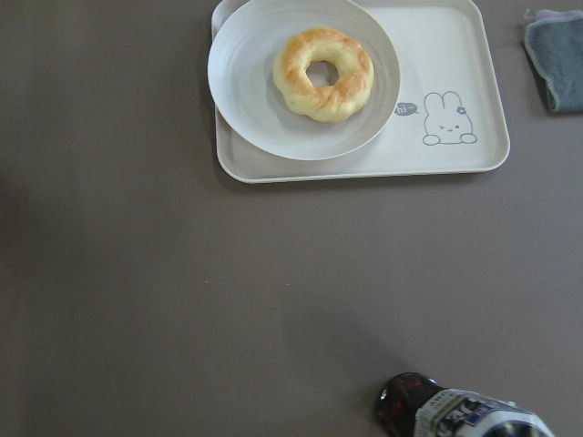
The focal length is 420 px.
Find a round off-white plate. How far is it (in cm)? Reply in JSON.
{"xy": [248, 43], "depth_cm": 45.9}
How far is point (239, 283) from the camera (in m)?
0.408
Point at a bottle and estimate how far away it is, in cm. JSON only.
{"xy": [414, 407], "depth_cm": 31.5}
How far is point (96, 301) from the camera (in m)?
0.396
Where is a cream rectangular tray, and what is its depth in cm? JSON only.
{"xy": [438, 35], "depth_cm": 48.8}
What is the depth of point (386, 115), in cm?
43.6
